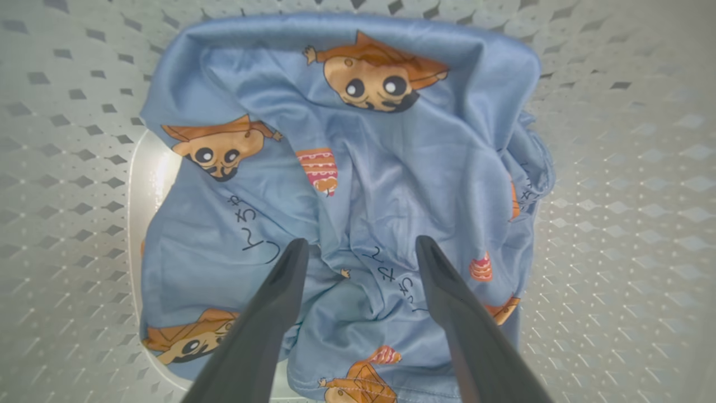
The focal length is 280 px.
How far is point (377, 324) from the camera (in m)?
0.14
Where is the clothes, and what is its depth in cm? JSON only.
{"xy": [363, 167], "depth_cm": 12.0}
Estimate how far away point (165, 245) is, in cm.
12.5
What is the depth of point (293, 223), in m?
0.13
